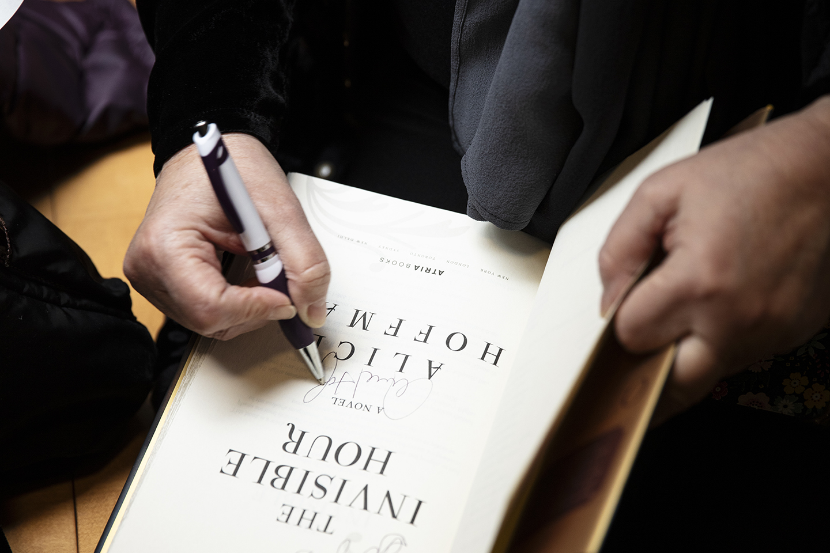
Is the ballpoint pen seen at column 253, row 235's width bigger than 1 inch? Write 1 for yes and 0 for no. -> 0
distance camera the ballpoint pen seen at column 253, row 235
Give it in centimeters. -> The ballpoint pen seen at column 253, row 235 sits about 28.3 centimeters away.
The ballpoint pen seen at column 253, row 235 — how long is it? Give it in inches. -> About 5.2 inches, I think.
